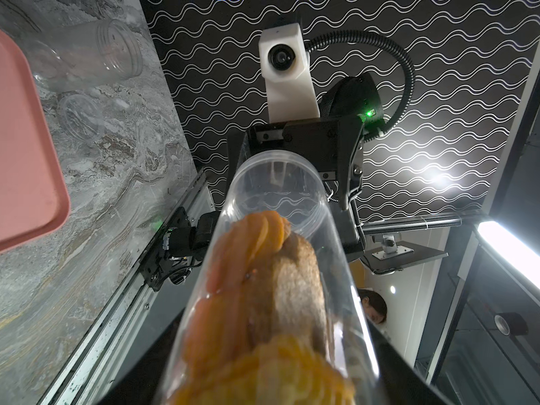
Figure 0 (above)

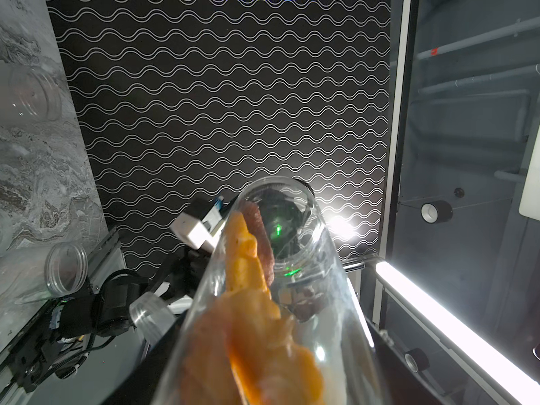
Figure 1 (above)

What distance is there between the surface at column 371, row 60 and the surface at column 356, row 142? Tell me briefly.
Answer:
Around 24.5 cm.
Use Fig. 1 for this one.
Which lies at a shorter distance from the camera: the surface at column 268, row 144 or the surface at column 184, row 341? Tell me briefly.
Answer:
The surface at column 184, row 341.
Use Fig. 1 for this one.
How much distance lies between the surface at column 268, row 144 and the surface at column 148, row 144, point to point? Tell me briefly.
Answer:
About 34.9 cm, straight-line.
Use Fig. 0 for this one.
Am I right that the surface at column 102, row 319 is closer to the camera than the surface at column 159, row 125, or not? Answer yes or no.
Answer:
Yes
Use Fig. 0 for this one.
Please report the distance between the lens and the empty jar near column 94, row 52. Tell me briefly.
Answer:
Its depth is about 26.1 cm.
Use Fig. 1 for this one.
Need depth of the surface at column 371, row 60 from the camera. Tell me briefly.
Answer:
Depth: 71.3 cm.
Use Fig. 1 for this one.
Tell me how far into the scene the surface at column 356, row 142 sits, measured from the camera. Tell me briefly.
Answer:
Around 77.5 cm.
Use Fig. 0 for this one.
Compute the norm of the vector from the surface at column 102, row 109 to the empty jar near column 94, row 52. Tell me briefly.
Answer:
Looks like 14.4 cm.
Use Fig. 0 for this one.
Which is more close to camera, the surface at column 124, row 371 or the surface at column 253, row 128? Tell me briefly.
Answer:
The surface at column 253, row 128.
